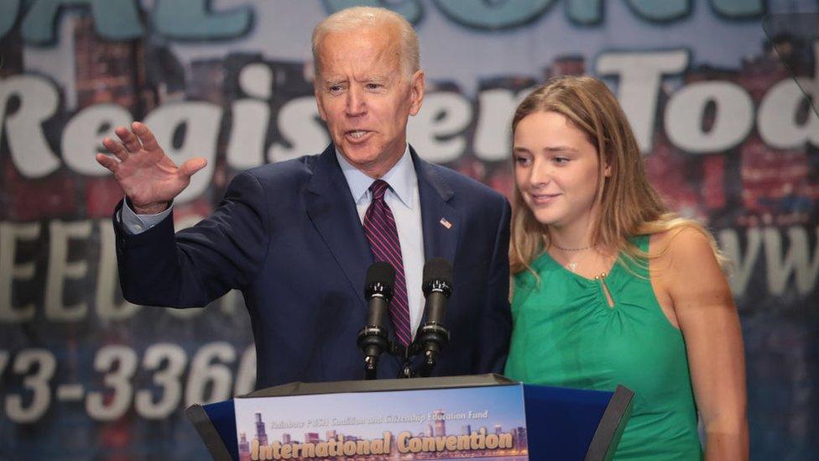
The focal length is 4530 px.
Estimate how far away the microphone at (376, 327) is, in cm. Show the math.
Edges: (377, 261), (374, 379)
True span parallel to the image plane: about 17.0 cm
Span in the image = sqrt((377 - 374)^2 + (379 - 261)^2) = 118 px
Depth = focal length * true span / span in the image = 4530 * 17.0 / 118 = 652.6 cm
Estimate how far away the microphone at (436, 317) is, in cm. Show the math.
Edges: (440, 258), (427, 376)
True span parallel to the image plane: about 17.2 cm
Span in the image = sqrt((440 - 427)^2 + (376 - 258)^2) = 119 px
Depth = focal length * true span / span in the image = 4530 * 17.2 / 119 = 654.8 cm
